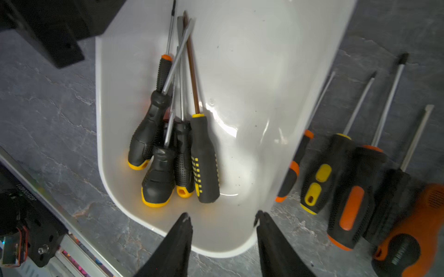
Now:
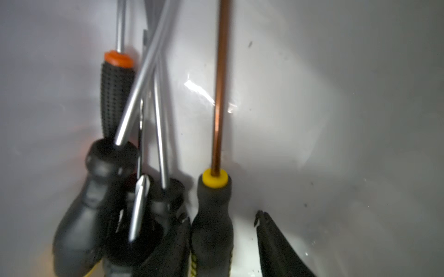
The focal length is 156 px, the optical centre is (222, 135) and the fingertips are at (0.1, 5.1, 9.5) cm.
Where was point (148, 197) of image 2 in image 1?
[175, 123]
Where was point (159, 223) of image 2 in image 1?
[179, 140]
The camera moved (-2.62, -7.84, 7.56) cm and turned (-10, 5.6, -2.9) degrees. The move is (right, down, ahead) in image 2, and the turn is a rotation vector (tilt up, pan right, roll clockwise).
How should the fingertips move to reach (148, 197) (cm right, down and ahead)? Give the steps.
Match in image 1: (175, 123)
Lens distortion: small
Corrected for the turn = (175, 123) rotated by (10, -5.6, 2.9) degrees = (157, 91)
Parallax in y = 91 - 197 = -106 px
Pixels from centre = 91 - 135 = -44 px
Depth = (focal length * move down - pixels from centre * move ahead) / parallax = (156 * (-7.84) - (-44) * 7.56) / (-106) = (-1223.04 - (-332.64)) / (-106) = -890.4 / (-106) = 8.4 cm
Right of the camera: about -4.0 cm
Down from the camera: about 3.1 cm
Offset = (right, down, depth) - fingertips = (-4.0, 3.1, 8.4) - (0.1, 5.1, 9.5) = (-4.1, -2.0, -1.1) cm
Between the fingers? no
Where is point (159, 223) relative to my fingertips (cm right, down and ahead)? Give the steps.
Match in image 1: (179, 140)
Lens distortion: small
Corrected for the turn = (179, 140) rotated by (10, -5.6, 2.9) degrees = (162, 110)
Parallax in y = 110 - 223 = -113 px
Pixels from centre = 110 - 135 = -25 px
Depth = (focal length * move down - pixels from centre * move ahead) / parallax = (156 * (-7.84) - (-25) * 7.56) / (-113) = (-1223.04 - (-189)) / (-113) = -1034.04 / (-113) = 9.2 cm
Right of the camera: about -3.7 cm
Down from the camera: about 4.8 cm
Offset = (right, down, depth) - fingertips = (-3.7, 4.8, 9.2) - (0.1, 5.1, 9.5) = (-3.8, -0.3, -0.3) cm
Between the fingers? maybe
